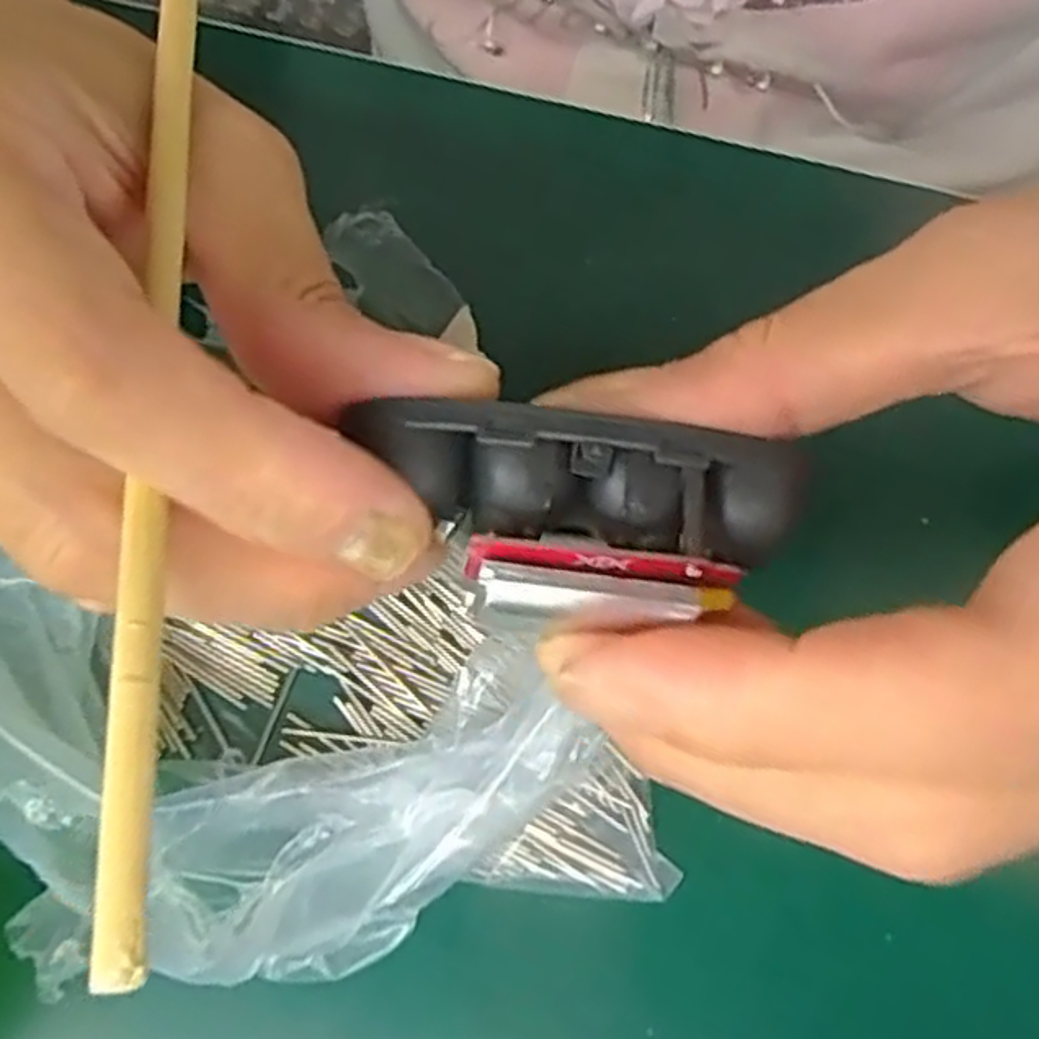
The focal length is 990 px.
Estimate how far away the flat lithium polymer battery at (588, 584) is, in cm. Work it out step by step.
Endpoints: (465, 573), (740, 578)
Physical size ≈ 3.6 cm
Size in the image = √((740 - 465)² + (578 - 573)²) = 275 px
Depth = focal length · physical size / size in the image = 990 · 3.6 / 275 = 13.0 cm
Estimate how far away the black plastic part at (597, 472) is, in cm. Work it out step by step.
Endpoints: (337, 425), (802, 487)
Physical size ≈ 6.3 cm
Size in the image = √((802 - 337)² + (487 - 425)²) = 469 px
Depth = focal length · physical size / size in the image = 990 · 6.3 / 469 = 13.3 cm
